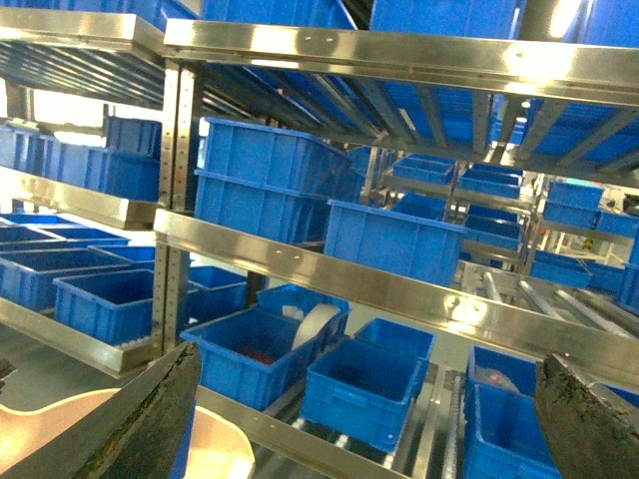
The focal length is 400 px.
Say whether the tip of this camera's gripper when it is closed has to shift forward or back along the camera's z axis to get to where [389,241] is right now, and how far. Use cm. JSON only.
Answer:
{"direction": "forward", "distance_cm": 91.3}

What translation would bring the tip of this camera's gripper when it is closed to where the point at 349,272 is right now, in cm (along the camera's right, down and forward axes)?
(5.1, 4.1, 91.6)

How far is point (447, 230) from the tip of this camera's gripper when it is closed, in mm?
892

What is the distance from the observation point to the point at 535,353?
85.8 cm

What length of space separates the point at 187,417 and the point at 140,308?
167.6 cm

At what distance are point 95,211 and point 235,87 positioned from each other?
658 millimetres

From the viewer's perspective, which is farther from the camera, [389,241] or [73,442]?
[389,241]

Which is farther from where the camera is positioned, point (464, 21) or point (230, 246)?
point (230, 246)

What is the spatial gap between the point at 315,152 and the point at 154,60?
64.6 cm

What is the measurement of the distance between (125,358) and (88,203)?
1.948 feet

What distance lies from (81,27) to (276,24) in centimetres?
67.8

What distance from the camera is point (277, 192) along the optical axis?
44.65 inches

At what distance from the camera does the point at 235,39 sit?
106.6cm

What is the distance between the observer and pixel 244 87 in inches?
56.80

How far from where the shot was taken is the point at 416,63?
0.914 m

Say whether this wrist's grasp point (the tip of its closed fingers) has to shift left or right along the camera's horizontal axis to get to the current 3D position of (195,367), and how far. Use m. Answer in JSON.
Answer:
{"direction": "left", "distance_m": 0.046}

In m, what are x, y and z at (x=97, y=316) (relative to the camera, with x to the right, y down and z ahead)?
(-0.894, 0.271, 1.557)

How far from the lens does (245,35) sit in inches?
41.39

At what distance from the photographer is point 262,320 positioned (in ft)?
5.976

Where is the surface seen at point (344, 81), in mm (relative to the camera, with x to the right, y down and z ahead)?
(55, -494, 1183)

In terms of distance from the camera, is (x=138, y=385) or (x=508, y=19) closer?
(x=138, y=385)

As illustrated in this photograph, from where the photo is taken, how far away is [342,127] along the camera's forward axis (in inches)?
70.69

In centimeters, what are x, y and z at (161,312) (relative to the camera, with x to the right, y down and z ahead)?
(-64.2, 25.4, 155.5)

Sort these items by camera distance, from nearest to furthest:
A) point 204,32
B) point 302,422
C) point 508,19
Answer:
point 508,19 → point 204,32 → point 302,422

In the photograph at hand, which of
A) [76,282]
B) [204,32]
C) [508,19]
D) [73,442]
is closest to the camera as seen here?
[73,442]

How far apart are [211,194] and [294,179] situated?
0.292 m

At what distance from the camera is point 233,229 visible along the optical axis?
1.181m
